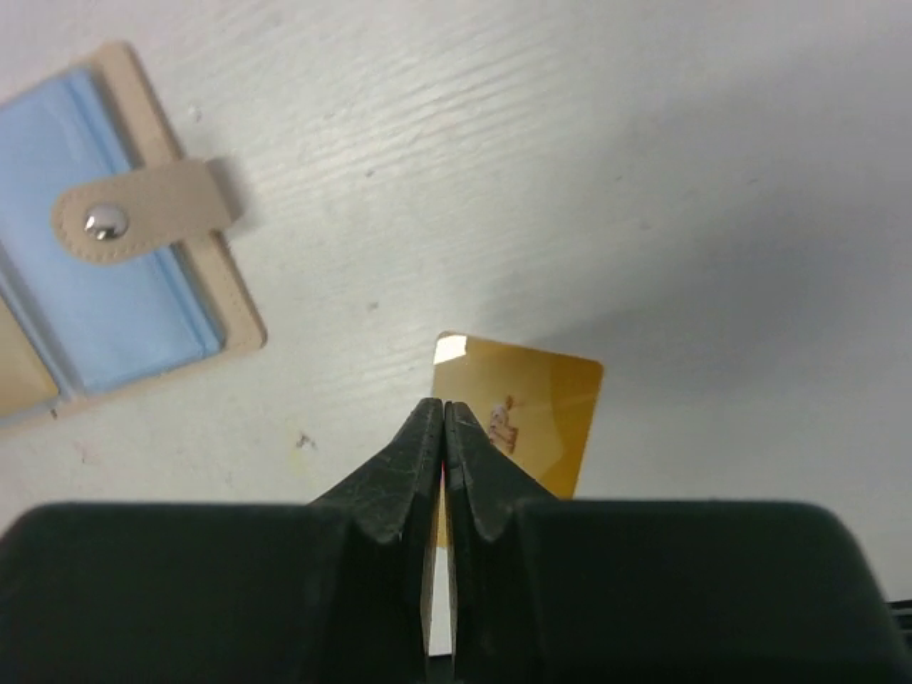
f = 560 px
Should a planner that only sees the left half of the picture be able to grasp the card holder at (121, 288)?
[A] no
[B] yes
B
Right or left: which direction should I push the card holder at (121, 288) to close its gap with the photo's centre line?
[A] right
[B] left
A
